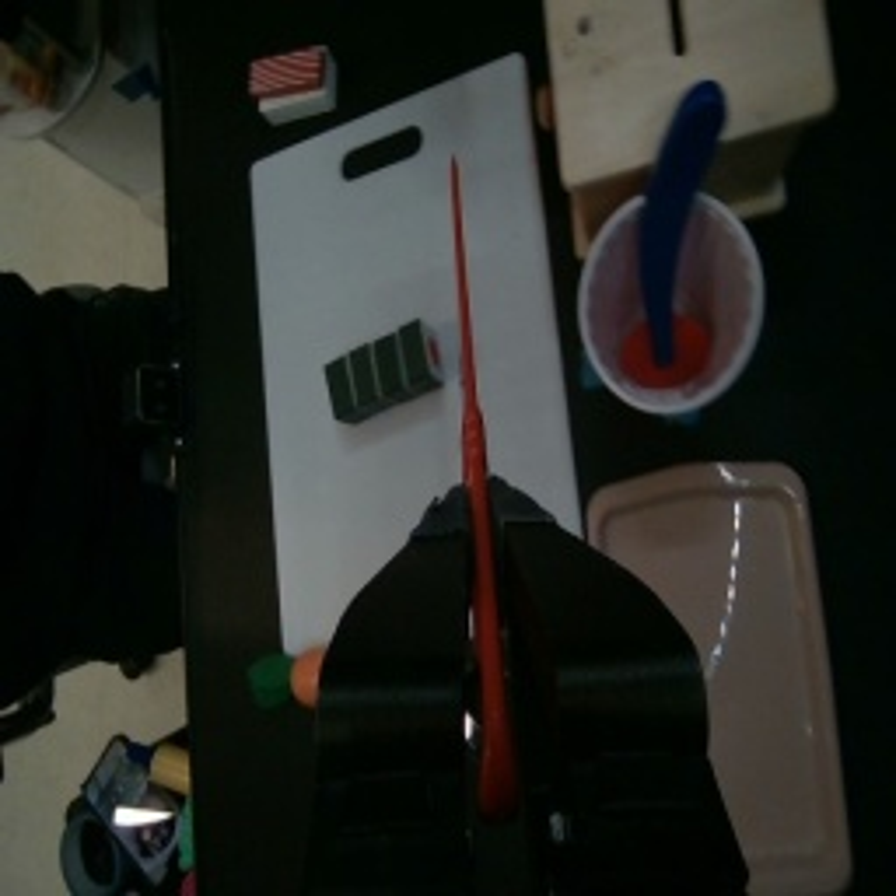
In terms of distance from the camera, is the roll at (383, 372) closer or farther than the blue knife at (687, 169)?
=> farther
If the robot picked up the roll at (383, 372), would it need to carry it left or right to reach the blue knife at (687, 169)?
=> right
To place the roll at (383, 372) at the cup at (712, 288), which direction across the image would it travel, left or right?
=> right
